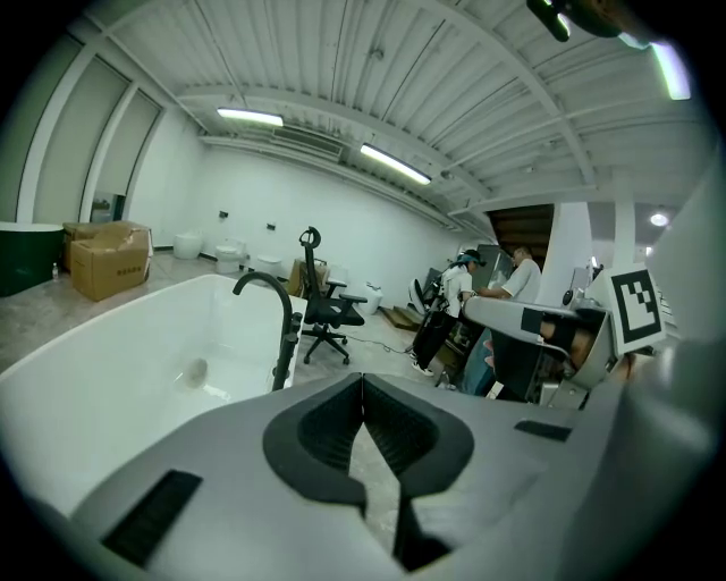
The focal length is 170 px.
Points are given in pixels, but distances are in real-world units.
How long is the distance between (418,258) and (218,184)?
4.80 m

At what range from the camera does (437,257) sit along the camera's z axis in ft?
13.34

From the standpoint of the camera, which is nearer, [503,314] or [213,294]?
[503,314]

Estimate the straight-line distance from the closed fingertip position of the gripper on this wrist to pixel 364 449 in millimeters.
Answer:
1129

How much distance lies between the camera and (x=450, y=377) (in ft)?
5.26

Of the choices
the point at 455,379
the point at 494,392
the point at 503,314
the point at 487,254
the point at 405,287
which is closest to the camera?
the point at 503,314

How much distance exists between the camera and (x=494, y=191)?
7.267ft

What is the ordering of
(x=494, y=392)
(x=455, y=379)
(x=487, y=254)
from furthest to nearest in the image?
(x=487, y=254), (x=455, y=379), (x=494, y=392)

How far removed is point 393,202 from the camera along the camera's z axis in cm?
354.8

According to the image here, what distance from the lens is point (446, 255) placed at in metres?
4.11

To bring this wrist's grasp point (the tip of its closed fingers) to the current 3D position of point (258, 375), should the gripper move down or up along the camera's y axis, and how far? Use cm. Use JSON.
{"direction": "down", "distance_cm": 46.6}

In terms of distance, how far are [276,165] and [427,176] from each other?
9.642ft

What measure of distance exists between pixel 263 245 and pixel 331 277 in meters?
1.58

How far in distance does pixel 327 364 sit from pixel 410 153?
3193 millimetres

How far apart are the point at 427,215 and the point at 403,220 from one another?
0.57 meters

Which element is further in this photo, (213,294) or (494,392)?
(494,392)

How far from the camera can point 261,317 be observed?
39.96 inches

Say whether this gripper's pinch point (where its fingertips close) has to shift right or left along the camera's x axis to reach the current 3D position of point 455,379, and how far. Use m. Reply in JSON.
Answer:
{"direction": "right", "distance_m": 1.021}

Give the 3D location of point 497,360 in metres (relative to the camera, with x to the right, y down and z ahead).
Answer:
(0.150, 0.077, 0.152)

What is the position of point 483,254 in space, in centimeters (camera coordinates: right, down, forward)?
(204.5, -60.2, 248.6)

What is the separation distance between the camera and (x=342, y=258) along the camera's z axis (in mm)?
3609

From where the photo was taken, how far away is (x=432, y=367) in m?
2.02

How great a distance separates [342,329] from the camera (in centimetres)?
231.8

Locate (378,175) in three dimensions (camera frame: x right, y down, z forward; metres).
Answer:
(0.364, -2.515, 3.311)

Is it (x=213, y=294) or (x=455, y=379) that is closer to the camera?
(x=213, y=294)

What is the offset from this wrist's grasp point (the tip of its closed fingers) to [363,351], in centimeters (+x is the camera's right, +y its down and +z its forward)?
(1.5, 65.5, 182.5)

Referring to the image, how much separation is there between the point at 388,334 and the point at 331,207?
272.5 centimetres
